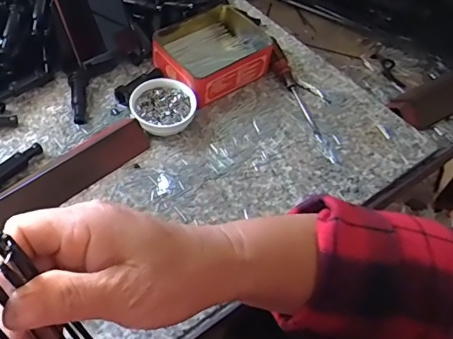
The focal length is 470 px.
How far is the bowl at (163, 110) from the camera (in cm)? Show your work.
Opposite edges: (128, 107), (197, 107)
True size ≈ 7.7 cm
Apparent size = 197 − 128 = 69 px
Distance = focal length × true size / apparent size = 470 × 7.7 / 69 = 52.4 cm
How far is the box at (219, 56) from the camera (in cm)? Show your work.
Opposite edges: (166, 77), (262, 27)
True size ≈ 13.4 cm
Apparent size = √((262 − 166)² + (77 − 27)²) = 108 px
Distance = focal length × true size / apparent size = 470 × 13.4 / 108 = 58.3 cm
